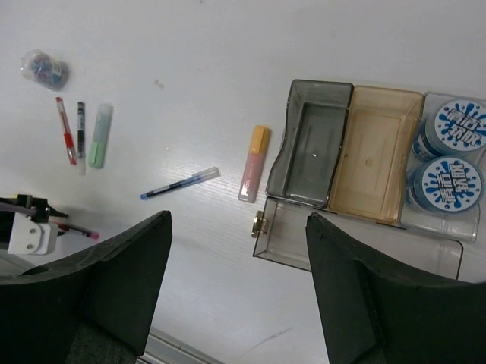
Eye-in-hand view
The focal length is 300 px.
Input: In which lateral direction, left or right, does the orange highlighter @ x=254, y=163 sit relative to the gripper? Reply in plain English.
Output: For the orange highlighter @ x=254, y=163, it's right.
Input: Estimate how far the blue pen @ x=180, y=184 sits to the left or right of the gripper tips. Reply in plain English.
Output: Roughly 10.8 centimetres to the left.
Input: How far left/right must the TCP travel to sit in line with the container @ x=357, y=167? Reply in plain English.
Output: Roughly 15.5 centimetres to the right.
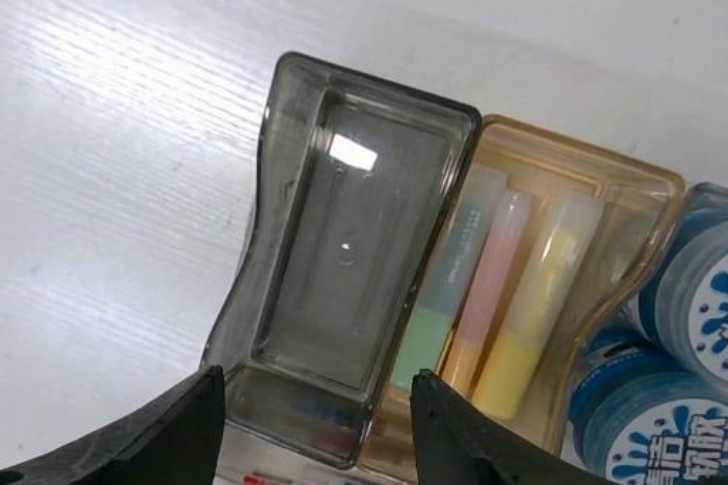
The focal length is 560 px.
Input: In which lateral direction, left or right, does the box @ x=355, y=183 sit relative to the gripper? Reply in plain English.
Output: For the box @ x=355, y=183, it's right.
